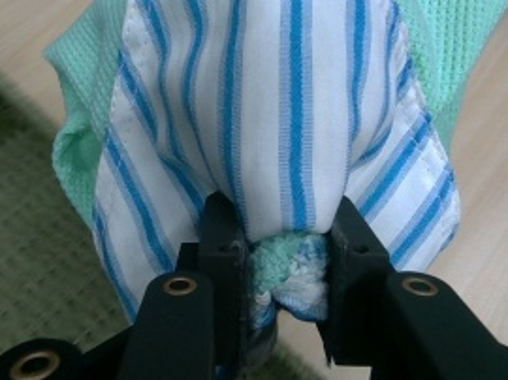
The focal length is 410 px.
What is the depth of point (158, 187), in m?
0.115
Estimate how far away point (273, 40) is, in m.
0.082
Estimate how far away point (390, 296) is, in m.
0.070
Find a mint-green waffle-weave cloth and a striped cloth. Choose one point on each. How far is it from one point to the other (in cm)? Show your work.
Mint-green waffle-weave cloth: at (450, 0), depth ~ 13.3 cm
Striped cloth: at (269, 113), depth ~ 8.3 cm
Difference across the image ~ 7.9 cm
Depth difference = 13.3 - 8.3 = 5.0 cm
Total distance = sqrt(difference across the image**2 + depth difference**2) = sqrt(7.9**2 + 5.0**2) = 9.3 cm
